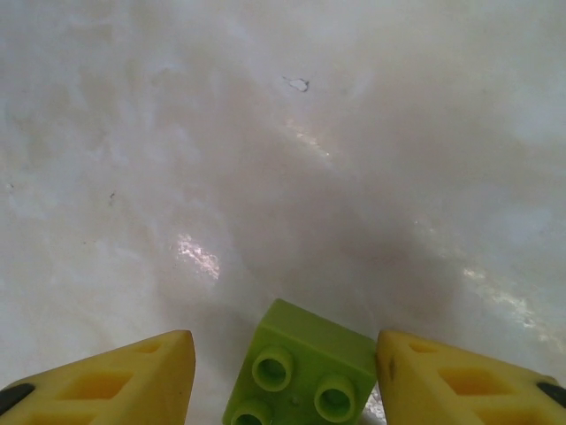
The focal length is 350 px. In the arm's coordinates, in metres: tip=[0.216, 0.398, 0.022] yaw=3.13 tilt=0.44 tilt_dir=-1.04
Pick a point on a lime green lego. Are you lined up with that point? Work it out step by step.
Lime green lego: pixel (305, 368)
Spot straight below the gripper: (285, 347)
Offset right in the picture: about 0.006 m
Offset up in the picture: about -0.001 m
Picture right, in the arm's axes = (cos(yaw), sin(yaw)) = (cos(3.13), sin(3.13)) = (-1.000, 0.012)
Picture up, in the arm's axes = (-sin(yaw), cos(yaw)) = (-0.012, -1.000)
Move = offset right * picture right + offset up * picture up = 0.006 * (-1.000, 0.012) + (-0.001) * (-0.012, -1.000) = (-0.006, 0.001) m
Goal = tip + move = (0.216, 0.398) + (-0.006, 0.001) = (0.210, 0.399) m
Length of the move = sqrt((-0.006)^2 + 0.001^2) = 0.006 m
Lined up (within 0.02 m)? 0.006 < 0.02, so yes
